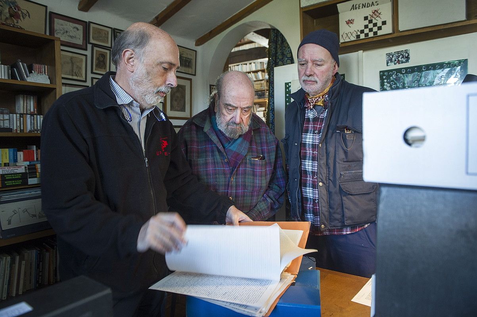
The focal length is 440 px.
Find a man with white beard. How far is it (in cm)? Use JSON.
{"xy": [329, 161], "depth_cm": 156.1}
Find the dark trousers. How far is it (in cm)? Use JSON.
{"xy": [346, 251], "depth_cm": 157.9}
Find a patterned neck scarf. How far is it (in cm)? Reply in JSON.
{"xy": [318, 97], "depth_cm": 166.3}
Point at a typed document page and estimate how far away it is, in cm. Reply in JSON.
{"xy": [229, 251], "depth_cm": 97.8}
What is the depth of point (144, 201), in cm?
116.8
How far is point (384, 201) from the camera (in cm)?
71.2
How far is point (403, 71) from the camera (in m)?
1.933
